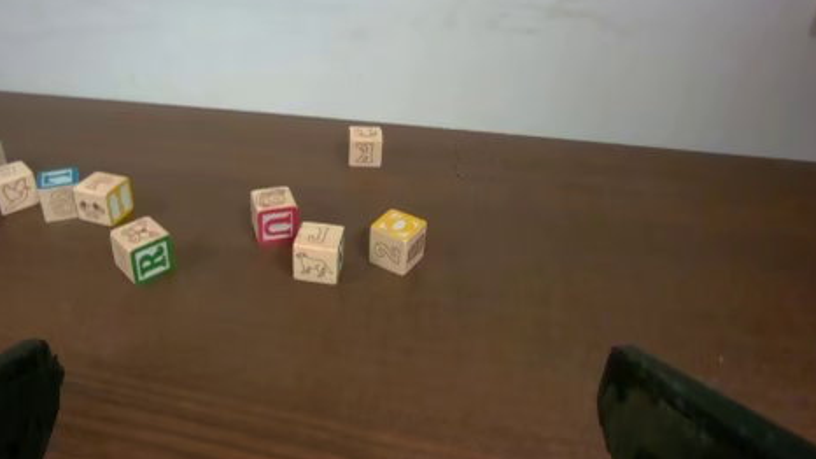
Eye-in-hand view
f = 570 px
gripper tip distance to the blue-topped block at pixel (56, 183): 0.41 metres
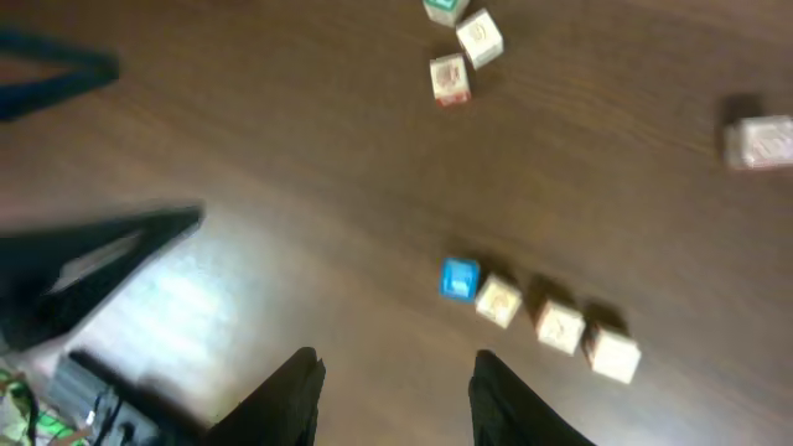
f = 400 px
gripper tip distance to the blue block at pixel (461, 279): 0.26 metres
